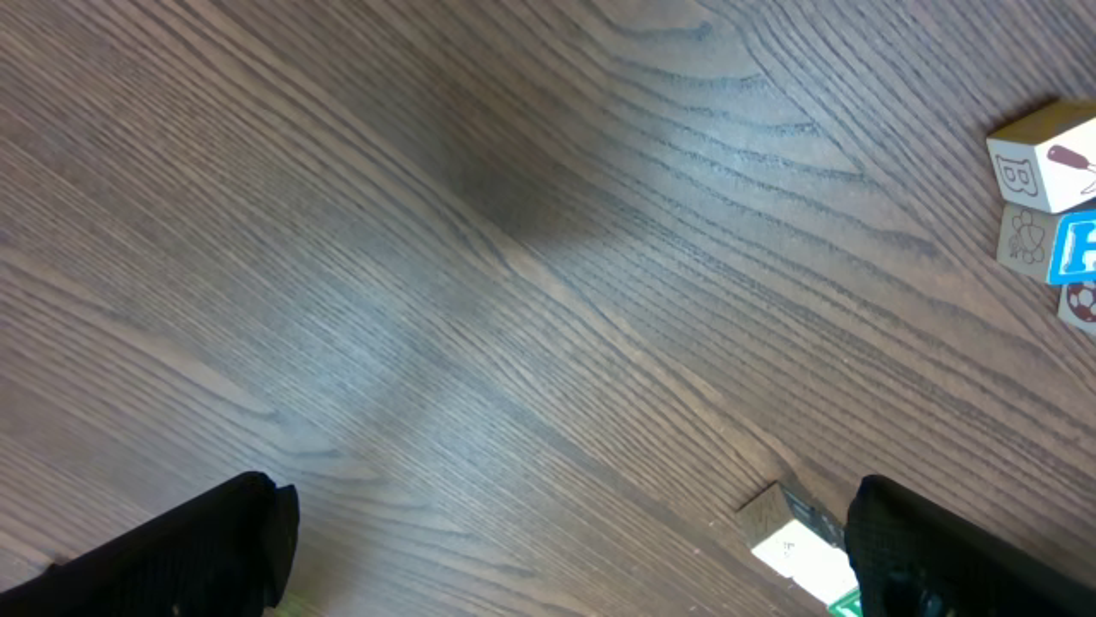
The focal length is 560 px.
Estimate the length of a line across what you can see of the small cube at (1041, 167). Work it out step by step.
Real size ≈ 4.1 cm
Opposite edges: (1041, 110), (1041, 209)
Size in pixels = 209 − 110 = 99 px
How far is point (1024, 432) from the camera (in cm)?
28.8
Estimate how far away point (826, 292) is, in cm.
26.4
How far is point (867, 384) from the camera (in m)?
0.282
